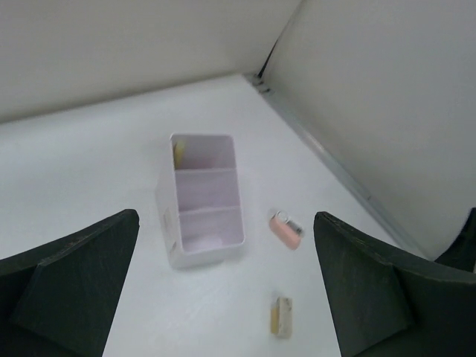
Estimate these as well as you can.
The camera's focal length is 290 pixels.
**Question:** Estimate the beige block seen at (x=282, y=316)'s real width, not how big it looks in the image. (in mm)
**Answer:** About 31 mm, judging by the image.

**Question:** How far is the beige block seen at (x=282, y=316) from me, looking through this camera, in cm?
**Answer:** 42.1 cm, roughly.

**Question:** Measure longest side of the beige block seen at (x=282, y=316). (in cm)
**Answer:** That's around 5.7 cm.

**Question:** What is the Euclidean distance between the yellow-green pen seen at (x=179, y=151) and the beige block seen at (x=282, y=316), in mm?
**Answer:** That's roughly 280 mm.

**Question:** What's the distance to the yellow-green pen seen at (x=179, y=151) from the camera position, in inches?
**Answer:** That's 16.0 in.

